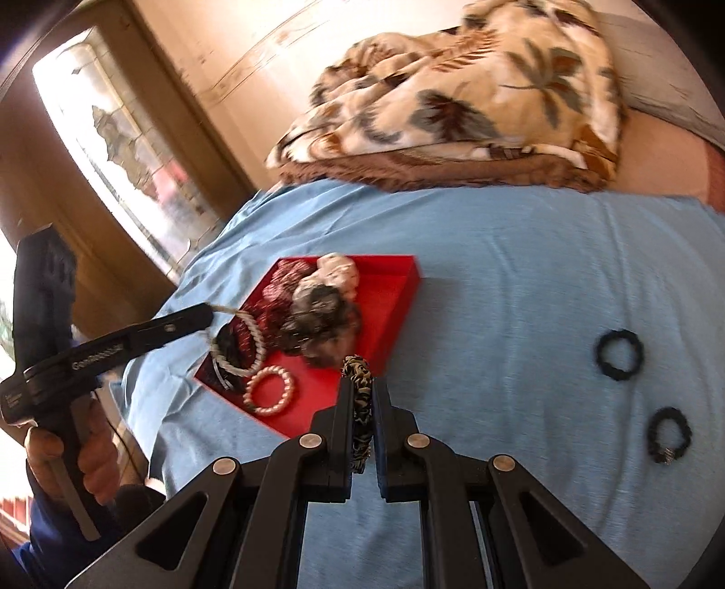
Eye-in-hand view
- Need depth of the surface at (497, 427) from the camera. Reply in plain English.
- Depth: 191 millimeters.
- how far between the surface at (544, 203) and the surface at (497, 427)
Reply in plain English.
- Close to 340 millimeters.
- What is the distance between the camera and the surface at (524, 399)? Reply in plain English.
- Its depth is about 195 millimeters.
- Q: distance between the surface at (521, 406) and the surface at (524, 399)? Reply in plain English.
- About 6 millimeters, straight-line.
- camera to the surface at (260, 165) distance pls
Reply in plain English.
- 1162 millimeters.
- Next: the surface at (307, 219) or the surface at (544, 203), which is closer to the camera? Reply in plain English.
- The surface at (544, 203) is in front.
